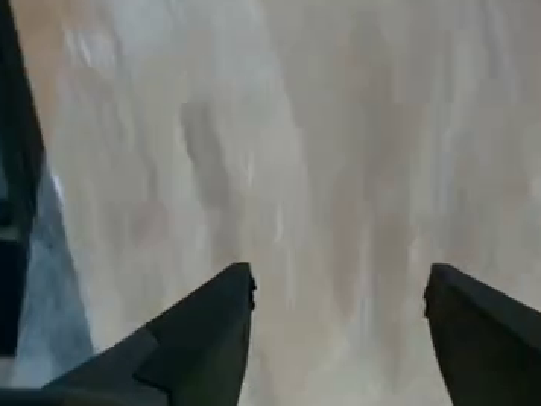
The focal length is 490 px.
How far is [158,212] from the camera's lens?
0.193 metres

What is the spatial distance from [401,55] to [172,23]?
0.087 meters

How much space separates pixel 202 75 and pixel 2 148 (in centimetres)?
8.4

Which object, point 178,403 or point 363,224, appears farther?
point 363,224

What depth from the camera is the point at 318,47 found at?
18.4 cm

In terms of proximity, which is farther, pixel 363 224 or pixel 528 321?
pixel 363 224

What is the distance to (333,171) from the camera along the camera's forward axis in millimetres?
185

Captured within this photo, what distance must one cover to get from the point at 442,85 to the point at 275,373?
126 mm

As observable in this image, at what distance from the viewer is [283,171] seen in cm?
18.7

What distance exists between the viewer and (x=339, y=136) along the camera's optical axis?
18.4cm

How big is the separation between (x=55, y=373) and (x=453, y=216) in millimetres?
167

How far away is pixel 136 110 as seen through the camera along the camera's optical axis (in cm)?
19.3

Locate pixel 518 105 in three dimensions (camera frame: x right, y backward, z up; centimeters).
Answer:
(9.2, -17.6, 3.6)

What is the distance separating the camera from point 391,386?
0.185 m

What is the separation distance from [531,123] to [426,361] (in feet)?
0.320

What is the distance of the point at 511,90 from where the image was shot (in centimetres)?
17.6

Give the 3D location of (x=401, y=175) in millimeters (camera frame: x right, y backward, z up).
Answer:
(50, -182, 10)

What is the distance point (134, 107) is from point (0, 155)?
57 millimetres

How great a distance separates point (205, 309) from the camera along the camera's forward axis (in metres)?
0.081

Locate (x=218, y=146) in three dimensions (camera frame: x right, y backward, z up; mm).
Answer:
(-19, -189, 21)
